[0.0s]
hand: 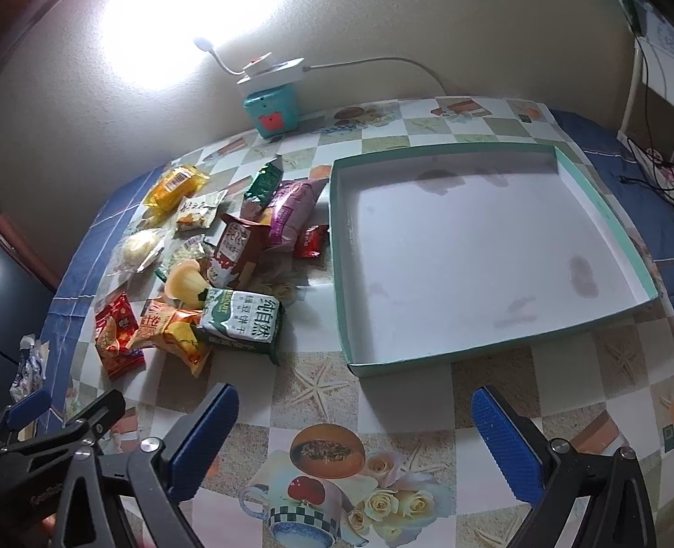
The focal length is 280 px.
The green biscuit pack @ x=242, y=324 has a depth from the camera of twenty centimetres.
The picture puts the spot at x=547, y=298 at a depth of eighteen centimetres.
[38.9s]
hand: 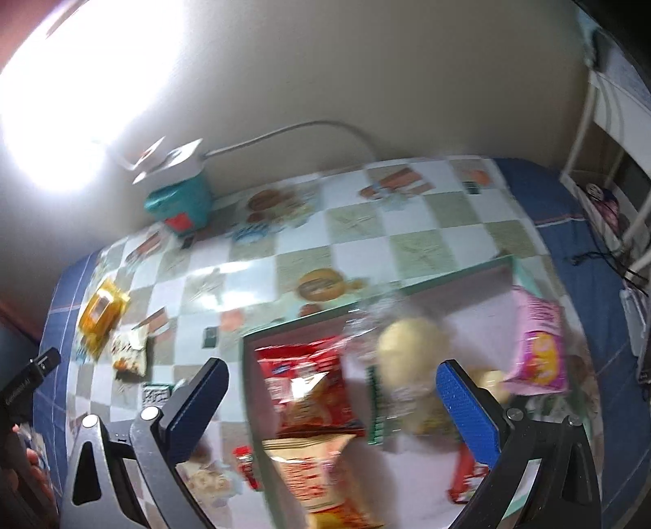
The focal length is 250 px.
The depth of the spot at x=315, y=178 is thirty-five centimetres.
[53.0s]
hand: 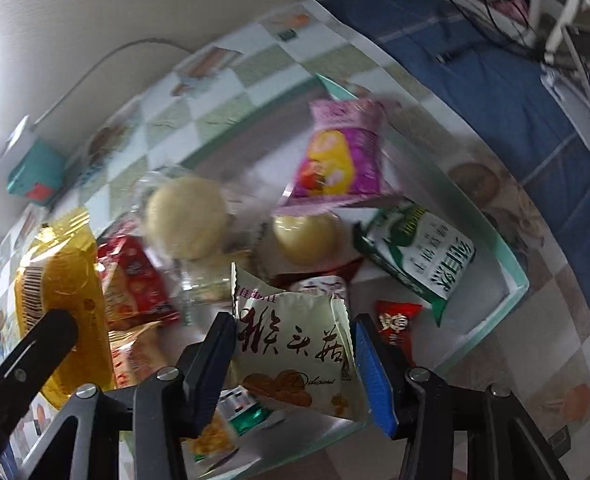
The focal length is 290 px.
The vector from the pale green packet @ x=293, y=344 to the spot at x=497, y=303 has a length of fourteen centimetres.
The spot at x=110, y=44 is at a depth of twenty-seven centimetres.
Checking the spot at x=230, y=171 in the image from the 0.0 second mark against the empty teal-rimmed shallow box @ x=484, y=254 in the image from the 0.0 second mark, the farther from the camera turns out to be the spot at x=230, y=171 in the image from the 0.0 second mark.
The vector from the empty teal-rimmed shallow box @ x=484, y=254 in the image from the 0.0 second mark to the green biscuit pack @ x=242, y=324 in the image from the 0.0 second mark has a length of twenty-one centimetres.
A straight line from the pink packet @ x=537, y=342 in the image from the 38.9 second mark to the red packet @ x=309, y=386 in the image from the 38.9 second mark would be eighteen centimetres long.
